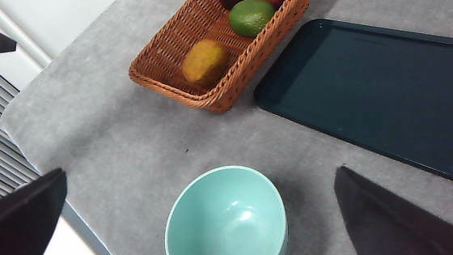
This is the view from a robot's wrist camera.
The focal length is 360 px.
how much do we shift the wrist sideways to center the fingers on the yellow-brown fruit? Right by 0.8cm
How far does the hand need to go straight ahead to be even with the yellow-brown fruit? Approximately 37.1cm
